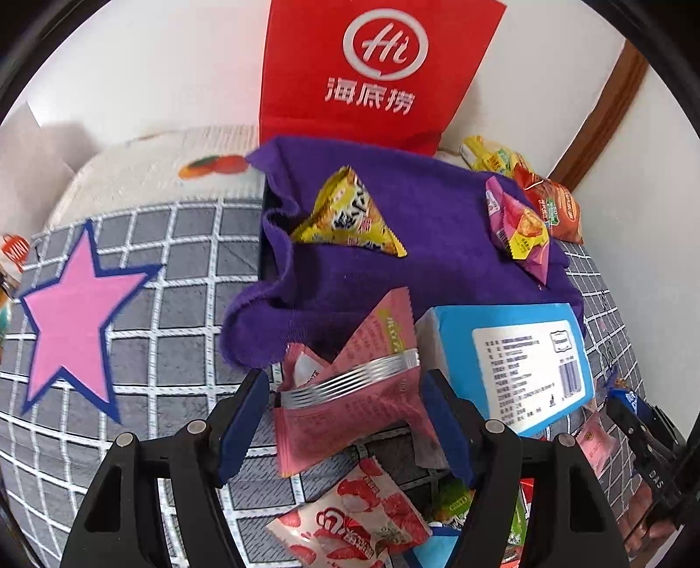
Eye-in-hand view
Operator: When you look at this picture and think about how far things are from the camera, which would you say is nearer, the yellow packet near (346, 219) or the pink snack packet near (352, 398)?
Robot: Going with the pink snack packet.
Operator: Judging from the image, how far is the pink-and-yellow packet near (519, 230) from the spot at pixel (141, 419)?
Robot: Somewhere around 14.0 in.
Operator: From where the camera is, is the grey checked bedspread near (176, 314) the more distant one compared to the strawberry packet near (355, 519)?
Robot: yes
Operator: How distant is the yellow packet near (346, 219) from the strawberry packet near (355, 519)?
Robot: Around 7.3 in.
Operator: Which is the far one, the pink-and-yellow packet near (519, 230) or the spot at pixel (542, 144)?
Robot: The spot at pixel (542, 144).
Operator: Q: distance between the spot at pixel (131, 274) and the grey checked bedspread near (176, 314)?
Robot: About 2.4 in apart.
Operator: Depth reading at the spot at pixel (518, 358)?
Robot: I'd estimate 5.2 in.
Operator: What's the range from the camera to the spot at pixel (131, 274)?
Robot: The depth is 6.3 in.
